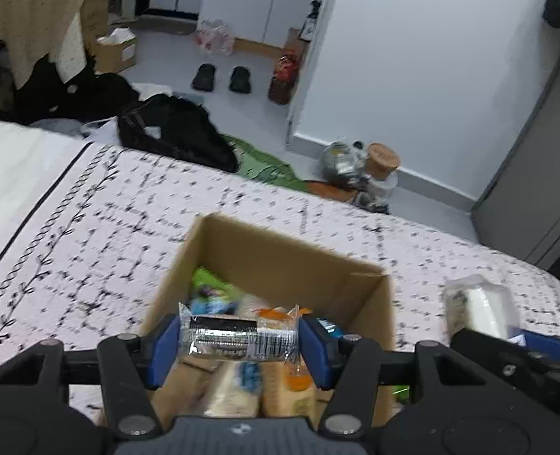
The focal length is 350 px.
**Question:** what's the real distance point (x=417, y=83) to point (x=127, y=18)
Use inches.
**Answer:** Roughly 98.3 in in a straight line.

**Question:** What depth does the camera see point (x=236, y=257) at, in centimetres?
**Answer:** 27.8 cm from the camera.

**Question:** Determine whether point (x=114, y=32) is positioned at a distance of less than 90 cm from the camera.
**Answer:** no

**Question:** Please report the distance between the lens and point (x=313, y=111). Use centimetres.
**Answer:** Approximately 132.7 cm.

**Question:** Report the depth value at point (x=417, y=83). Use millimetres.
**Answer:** Close to 1184 mm.

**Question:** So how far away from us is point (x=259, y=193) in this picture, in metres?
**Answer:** I'd estimate 0.436 m.

